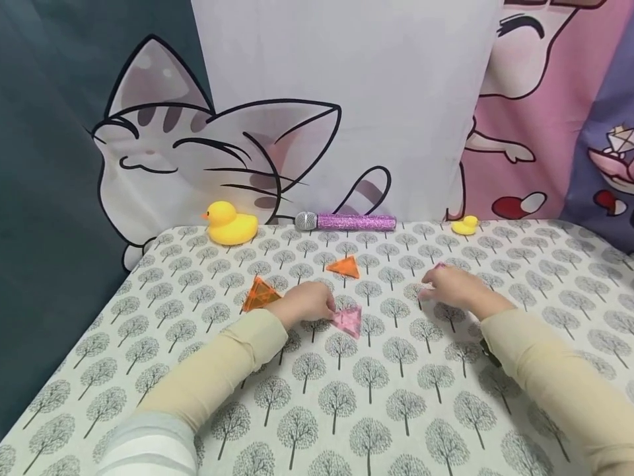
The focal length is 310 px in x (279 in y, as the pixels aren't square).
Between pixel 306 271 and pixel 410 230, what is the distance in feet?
0.951

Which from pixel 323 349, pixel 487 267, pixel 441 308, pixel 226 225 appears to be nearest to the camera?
pixel 323 349

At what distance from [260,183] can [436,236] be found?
43.0cm

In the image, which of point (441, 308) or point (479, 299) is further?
point (441, 308)

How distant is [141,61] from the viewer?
556mm

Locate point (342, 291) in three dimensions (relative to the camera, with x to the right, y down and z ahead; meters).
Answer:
(0.048, 0.111, 0.577)

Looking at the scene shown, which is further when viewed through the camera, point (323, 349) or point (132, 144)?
point (132, 144)

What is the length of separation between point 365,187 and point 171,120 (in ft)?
1.479

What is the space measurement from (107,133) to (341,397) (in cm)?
67.8

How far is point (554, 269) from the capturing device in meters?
0.623

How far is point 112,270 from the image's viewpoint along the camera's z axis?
57.6 centimetres

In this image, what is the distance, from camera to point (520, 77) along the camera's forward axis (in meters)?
0.577

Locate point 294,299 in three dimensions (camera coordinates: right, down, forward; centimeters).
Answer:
(-3.3, 9.7, 43.9)

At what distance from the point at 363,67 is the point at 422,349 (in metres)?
0.546

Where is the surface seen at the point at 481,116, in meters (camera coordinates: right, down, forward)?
(0.324, -0.265, 0.628)

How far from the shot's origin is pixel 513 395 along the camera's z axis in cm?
41.3

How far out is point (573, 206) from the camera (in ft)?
2.325

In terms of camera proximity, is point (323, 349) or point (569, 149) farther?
point (569, 149)

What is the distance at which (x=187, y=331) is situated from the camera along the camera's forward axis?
505mm

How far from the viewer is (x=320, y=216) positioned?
0.737 meters

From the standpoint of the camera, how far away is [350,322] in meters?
0.516

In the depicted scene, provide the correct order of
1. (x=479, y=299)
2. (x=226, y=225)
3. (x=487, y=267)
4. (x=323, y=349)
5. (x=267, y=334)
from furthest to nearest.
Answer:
(x=226, y=225)
(x=487, y=267)
(x=323, y=349)
(x=479, y=299)
(x=267, y=334)

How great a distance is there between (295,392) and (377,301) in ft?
0.736
